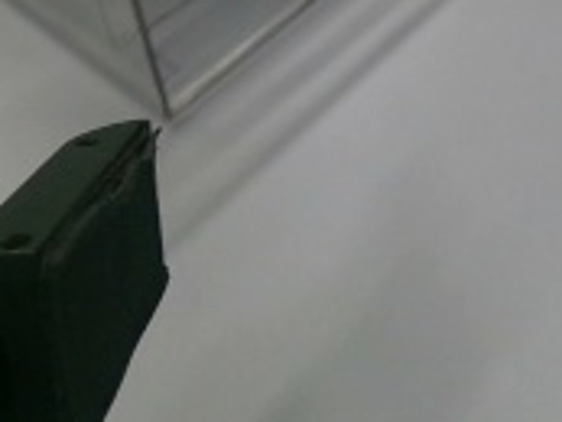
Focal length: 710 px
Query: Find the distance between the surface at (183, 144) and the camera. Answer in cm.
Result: 19.7 cm
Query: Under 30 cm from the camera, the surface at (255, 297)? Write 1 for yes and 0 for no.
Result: 1
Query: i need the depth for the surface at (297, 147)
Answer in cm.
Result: 19.4 cm
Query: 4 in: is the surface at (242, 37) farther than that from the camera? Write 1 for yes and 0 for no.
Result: 1
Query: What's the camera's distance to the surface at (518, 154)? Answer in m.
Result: 0.190 m
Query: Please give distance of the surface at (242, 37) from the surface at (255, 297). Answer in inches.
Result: 3.3 in
